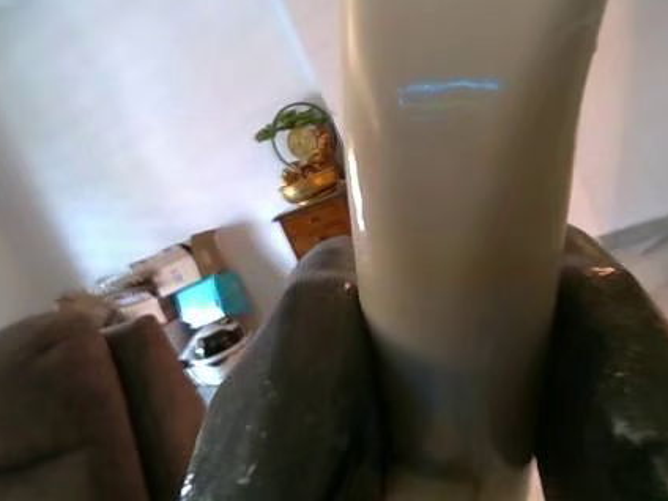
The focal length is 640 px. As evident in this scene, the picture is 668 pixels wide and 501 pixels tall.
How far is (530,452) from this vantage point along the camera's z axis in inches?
2.91

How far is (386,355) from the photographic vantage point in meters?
0.067

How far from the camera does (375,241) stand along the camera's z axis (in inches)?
2.47

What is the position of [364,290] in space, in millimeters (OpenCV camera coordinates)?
(3, 4, 67)

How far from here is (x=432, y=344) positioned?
6.4cm

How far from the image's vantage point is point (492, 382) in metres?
0.066

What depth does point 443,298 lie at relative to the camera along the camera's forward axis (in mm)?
61

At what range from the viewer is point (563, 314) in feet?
0.220

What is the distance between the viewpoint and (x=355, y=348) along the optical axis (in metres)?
0.065

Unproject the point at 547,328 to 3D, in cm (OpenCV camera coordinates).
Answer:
(2.2, 0.8, 6.5)

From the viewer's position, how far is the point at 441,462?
0.071 meters

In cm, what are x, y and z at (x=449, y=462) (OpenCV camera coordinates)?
(1.3, 2.4, 7.1)
